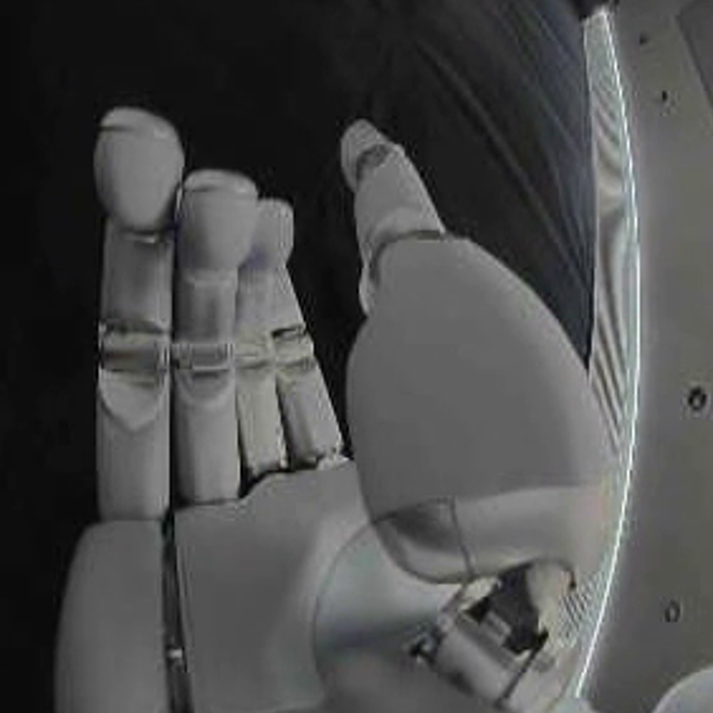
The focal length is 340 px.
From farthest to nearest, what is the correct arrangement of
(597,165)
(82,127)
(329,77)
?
(597,165) > (329,77) > (82,127)

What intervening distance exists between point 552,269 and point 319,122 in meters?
0.960

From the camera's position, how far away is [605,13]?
1.564 metres

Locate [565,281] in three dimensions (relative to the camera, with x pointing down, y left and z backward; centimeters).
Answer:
(-20.2, -82.0, -117.8)

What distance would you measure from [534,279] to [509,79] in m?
0.626

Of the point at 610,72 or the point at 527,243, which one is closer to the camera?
the point at 527,243

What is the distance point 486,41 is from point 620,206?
1.032m

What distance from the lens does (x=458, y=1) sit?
88.3 cm

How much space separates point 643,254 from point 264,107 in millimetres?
1749

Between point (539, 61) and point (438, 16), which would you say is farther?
point (539, 61)

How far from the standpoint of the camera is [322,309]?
631 mm

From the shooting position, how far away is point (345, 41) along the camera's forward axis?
0.649 metres

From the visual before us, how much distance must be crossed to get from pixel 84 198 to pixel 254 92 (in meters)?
0.350

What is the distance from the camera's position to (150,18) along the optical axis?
417 mm

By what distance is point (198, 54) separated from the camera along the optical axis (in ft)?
1.565

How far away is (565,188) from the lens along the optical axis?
1.225m

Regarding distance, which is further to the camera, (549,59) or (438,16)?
(549,59)

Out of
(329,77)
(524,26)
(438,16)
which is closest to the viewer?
(329,77)

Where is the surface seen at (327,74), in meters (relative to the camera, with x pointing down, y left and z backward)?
(-0.489, 0.062, -0.628)

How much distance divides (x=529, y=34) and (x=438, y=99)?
927mm

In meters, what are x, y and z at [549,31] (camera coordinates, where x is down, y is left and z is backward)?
(-1.359, -1.098, -1.311)

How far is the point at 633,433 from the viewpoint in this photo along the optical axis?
47.91 inches

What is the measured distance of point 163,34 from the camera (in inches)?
17.11
